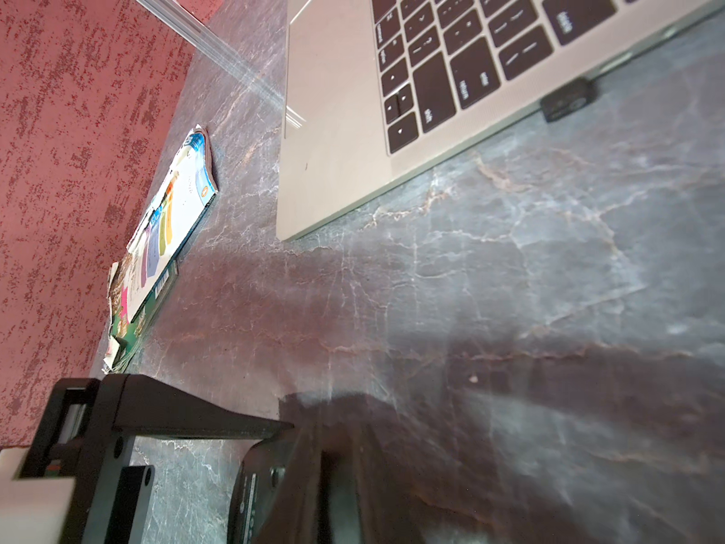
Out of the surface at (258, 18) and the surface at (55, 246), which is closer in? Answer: the surface at (258, 18)
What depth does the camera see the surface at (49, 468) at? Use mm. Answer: 102 mm
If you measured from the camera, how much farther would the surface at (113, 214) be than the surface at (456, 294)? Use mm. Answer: 421 mm
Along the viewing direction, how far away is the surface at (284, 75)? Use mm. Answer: 285 mm
